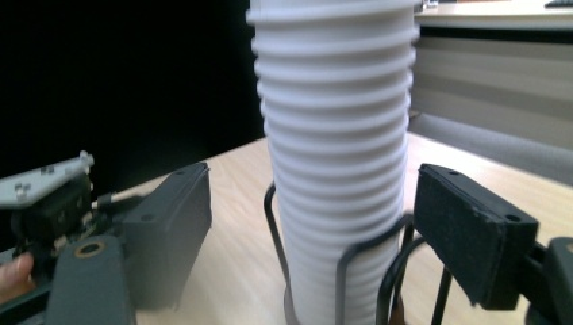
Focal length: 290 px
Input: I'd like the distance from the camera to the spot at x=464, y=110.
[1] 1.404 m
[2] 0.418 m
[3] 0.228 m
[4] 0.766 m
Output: 1
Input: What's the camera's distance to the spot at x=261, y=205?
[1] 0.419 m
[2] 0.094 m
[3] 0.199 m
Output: 1
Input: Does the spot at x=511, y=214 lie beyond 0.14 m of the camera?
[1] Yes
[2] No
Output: 2
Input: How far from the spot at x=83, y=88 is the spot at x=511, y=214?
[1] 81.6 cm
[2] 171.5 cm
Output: 1
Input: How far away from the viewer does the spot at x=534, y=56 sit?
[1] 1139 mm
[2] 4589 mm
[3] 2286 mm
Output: 1
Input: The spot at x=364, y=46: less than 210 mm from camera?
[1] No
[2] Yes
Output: 2
